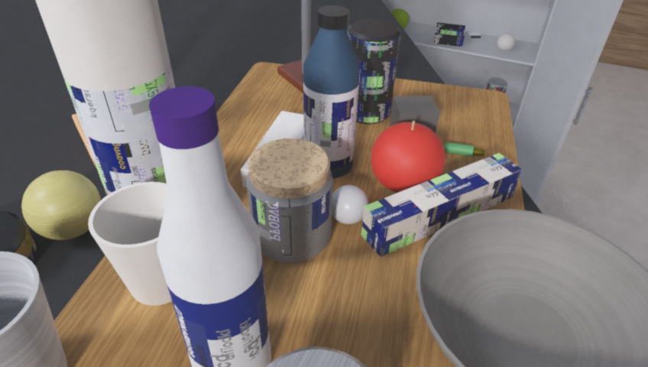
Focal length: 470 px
Along the viewing direction, how far away is point x=641, y=141?
=> about 2043 millimetres
Need to know the nearer one: the bottle @ x=332, y=90 or the plug @ x=463, y=150.
=> the bottle
Seen from the camera, which is farther off, the cup @ x=134, y=225 or point x=380, y=66?
=> point x=380, y=66
Range to the ball @ x=59, y=204?
=> about 424 millimetres
